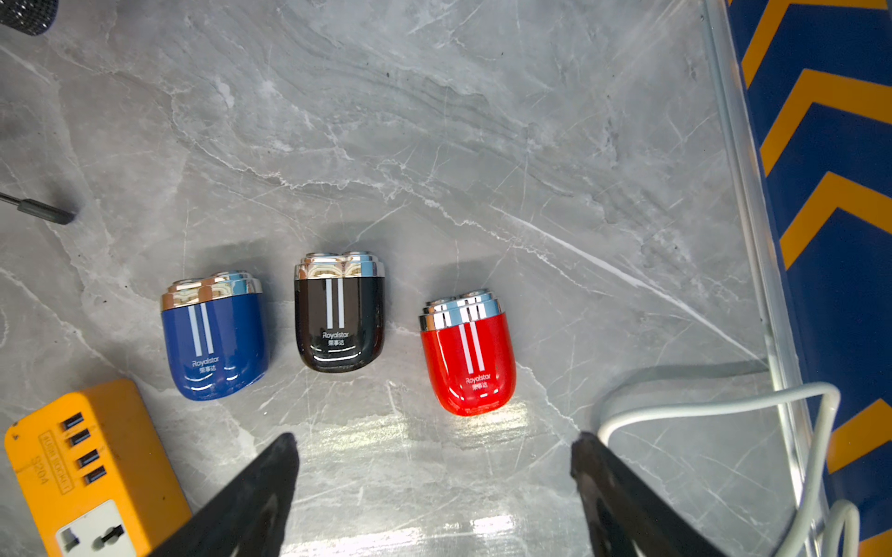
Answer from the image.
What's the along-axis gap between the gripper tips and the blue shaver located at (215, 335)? Approx. 85 mm.
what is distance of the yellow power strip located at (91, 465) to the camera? Looks like 177 mm.
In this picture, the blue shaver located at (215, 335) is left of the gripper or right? From what I can see, left.
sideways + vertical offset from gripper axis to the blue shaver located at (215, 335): It's 131 mm left and 25 mm down in the gripper's frame.
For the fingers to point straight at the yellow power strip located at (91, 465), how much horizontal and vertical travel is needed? 196 mm left and 83 mm down, roughly.
